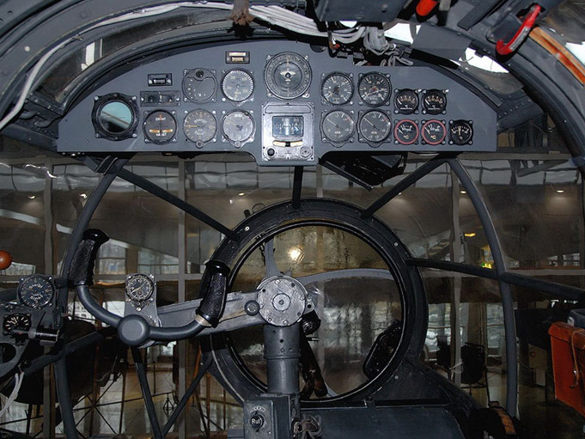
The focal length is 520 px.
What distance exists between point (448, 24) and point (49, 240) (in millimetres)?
4482

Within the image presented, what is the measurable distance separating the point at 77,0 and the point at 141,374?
252 centimetres

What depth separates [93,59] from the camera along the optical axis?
2125 millimetres

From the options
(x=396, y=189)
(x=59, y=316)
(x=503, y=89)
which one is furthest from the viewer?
(x=396, y=189)

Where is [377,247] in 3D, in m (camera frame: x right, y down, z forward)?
(0.65, 0.22, 3.92)

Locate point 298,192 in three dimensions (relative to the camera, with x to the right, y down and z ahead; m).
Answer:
(0.04, -0.19, 3.62)

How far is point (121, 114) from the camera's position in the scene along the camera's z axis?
8.21ft

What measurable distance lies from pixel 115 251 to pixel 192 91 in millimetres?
3222

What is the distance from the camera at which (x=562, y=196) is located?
2.99 meters

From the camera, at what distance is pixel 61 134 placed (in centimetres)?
249

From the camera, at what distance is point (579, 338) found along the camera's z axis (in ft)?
5.66

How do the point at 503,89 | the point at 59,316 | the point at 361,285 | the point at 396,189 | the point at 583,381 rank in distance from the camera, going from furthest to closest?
the point at 361,285, the point at 396,189, the point at 59,316, the point at 503,89, the point at 583,381

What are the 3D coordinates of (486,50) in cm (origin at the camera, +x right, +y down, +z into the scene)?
(66, -57, 174)

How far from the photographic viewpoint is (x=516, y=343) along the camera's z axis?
3029 mm

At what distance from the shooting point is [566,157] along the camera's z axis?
7.04ft

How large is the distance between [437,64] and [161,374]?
14.4 feet

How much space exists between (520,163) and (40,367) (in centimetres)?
358

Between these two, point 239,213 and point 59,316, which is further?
point 239,213

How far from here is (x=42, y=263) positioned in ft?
16.6

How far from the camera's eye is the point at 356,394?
3.81m

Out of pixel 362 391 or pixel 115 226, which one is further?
pixel 115 226

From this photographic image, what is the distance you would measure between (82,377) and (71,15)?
13.2ft

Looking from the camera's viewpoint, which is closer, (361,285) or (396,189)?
(396,189)
